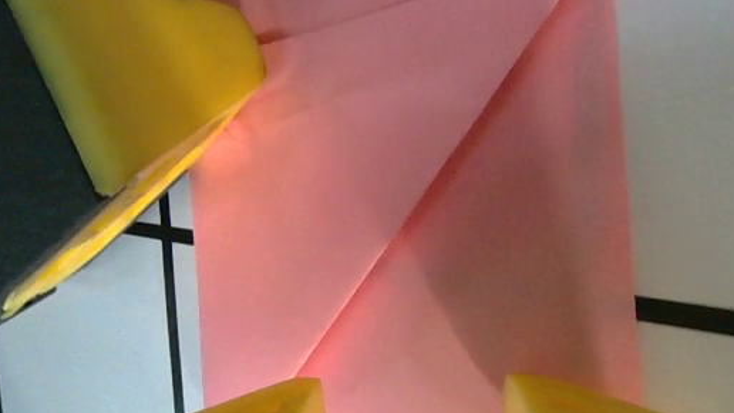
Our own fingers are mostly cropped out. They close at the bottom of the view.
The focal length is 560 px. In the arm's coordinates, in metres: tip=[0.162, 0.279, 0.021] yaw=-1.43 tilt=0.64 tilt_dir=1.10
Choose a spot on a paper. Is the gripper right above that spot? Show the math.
Paper: pixel (410, 207)
Where the gripper would land: (445, 378)
Gap right in the image ≈ -0.006 m
Gap up in the image ≈ 0.031 m
Image right, in the arm's axes = (cos(yaw), sin(yaw)) = (cos(-1.43), sin(-1.43)) = (0.140, -0.990)
Image up, in the arm's axes = (-sin(yaw), cos(yaw)) = (0.990, 0.140)
Move = gap right × image right + gap up × image up = -0.006 × (0.140, -0.990) + 0.031 × (0.990, 0.140) = (0.030, 0.010) m
Goal = tip + move = (0.162, 0.279) + (0.030, 0.010) = (0.192, 0.289) m
Length of the move = √(0.030² + 0.010²) = 0.032 m
Lined up (within 0.02 m)? 0.032 ≥ 0.02, so no
